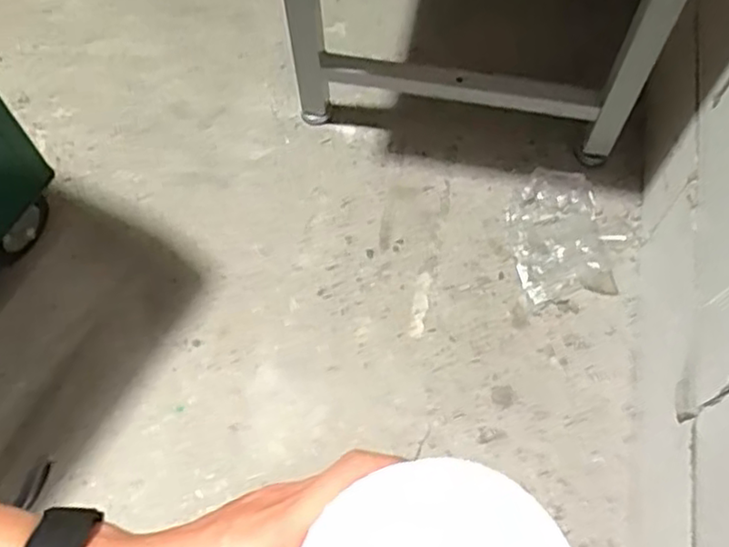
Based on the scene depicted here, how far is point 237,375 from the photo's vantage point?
0.905 metres

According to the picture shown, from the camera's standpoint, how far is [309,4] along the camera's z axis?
939 mm

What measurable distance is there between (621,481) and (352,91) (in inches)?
24.48

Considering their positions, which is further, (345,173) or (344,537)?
(345,173)

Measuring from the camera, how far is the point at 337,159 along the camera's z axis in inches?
39.93

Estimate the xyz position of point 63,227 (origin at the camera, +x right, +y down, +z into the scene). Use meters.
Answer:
(-0.407, -0.062, 0.967)

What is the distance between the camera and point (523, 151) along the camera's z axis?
3.392 feet

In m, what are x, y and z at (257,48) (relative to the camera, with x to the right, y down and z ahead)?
(-0.159, -0.335, 1.066)

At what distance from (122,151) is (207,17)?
24.6cm

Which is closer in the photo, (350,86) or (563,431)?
(563,431)

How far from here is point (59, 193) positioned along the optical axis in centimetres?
97.5

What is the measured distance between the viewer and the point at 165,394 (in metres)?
0.895

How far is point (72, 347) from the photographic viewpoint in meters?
0.909

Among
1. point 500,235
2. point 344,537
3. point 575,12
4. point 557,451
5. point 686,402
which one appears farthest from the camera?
point 575,12

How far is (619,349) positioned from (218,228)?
55.6 cm

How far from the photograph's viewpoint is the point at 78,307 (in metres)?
0.922

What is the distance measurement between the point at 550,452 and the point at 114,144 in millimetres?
717

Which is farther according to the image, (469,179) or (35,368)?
(469,179)

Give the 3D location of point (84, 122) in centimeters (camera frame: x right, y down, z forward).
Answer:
(-39.8, -21.5, 101.7)

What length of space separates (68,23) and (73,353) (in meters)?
0.482

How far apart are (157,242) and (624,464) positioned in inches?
26.15

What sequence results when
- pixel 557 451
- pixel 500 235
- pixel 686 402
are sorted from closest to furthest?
pixel 686 402, pixel 557 451, pixel 500 235

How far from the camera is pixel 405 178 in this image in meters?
1.016
